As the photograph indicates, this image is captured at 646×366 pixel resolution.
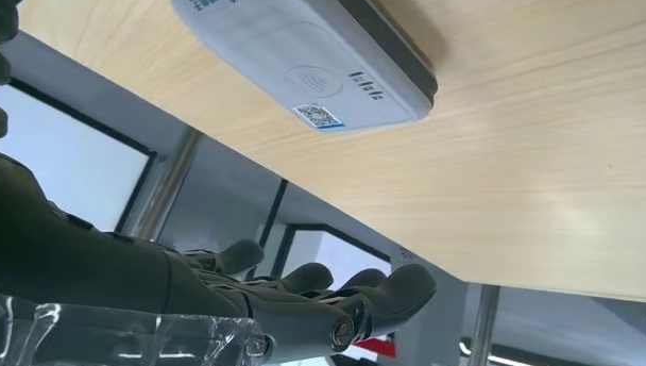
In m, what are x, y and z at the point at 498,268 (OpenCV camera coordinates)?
(0.212, 0.103, 0.557)

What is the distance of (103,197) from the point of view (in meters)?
2.677

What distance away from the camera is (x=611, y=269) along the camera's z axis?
0.446 m

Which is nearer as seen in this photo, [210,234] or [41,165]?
[41,165]

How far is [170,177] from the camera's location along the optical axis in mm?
1351

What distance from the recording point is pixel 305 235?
3.603 m

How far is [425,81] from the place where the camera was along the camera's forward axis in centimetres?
23.2

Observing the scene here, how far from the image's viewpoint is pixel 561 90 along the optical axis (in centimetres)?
23.1

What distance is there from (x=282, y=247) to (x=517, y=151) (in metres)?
3.565

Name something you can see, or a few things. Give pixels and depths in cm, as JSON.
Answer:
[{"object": "white card reader", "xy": [303, 49], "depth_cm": 21.3}]

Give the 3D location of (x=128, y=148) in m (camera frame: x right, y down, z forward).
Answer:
(-1.183, -0.210, 2.744)

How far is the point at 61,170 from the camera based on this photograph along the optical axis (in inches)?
100.43

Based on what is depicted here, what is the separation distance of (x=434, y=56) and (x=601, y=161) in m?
0.131

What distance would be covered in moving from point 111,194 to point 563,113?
9.260 ft

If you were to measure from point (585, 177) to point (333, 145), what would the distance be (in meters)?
0.182

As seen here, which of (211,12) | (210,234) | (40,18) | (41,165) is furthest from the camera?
(210,234)

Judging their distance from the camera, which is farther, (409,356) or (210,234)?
(210,234)

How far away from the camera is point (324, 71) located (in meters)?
0.223
